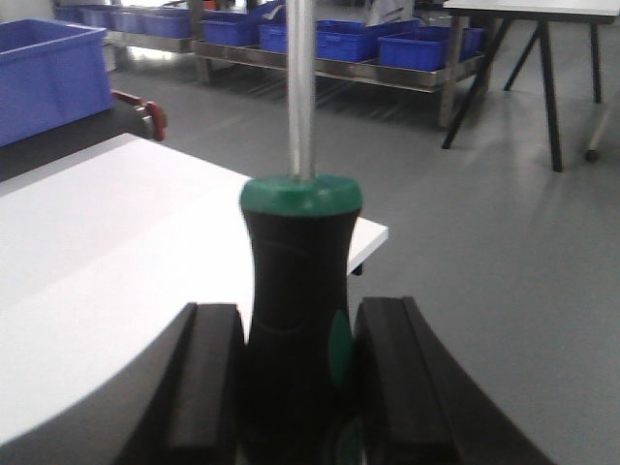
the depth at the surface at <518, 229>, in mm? About 1907 mm
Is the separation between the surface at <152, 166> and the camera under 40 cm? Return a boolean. False
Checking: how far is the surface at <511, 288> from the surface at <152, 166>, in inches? About 49.8 in
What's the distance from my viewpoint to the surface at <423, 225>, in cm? About 197.0 cm
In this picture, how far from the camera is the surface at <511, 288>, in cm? About 162.8 cm
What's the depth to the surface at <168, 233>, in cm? About 73.0 cm
